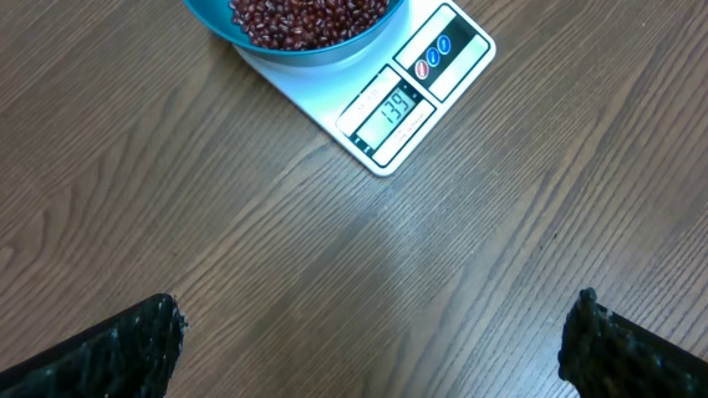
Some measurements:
1. Teleop check — nudging the hand 0.4 m forward, would it still be short of the display? (yes/no)
No.
2. Tell me whether the display is left or right of the end effector.
Easy: right.
